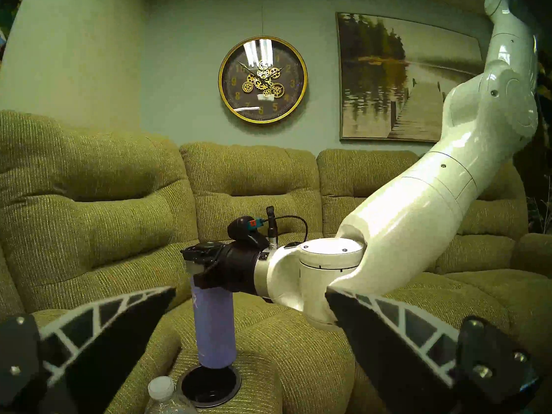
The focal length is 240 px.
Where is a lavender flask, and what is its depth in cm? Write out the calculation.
Location: (215, 327)
Edges: (195, 324), (233, 320)
Span in the image = √((233 − 195)² + (324 − 320)²) = 38 px
True span ≈ 6.9 cm
Depth = focal length × true span / span in the image = 240 × 6.9 / 38 = 43.6 cm
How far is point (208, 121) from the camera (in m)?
1.696
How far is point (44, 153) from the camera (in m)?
0.552
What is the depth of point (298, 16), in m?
1.503
